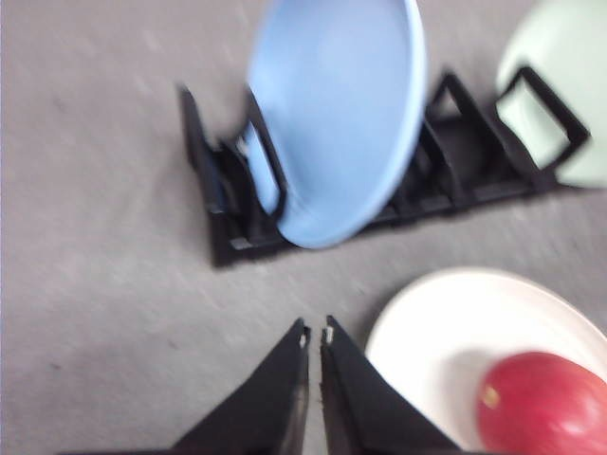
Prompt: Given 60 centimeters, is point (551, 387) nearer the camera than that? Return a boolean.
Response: true

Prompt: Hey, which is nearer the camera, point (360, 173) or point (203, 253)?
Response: point (360, 173)

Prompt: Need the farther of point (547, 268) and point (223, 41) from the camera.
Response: point (223, 41)

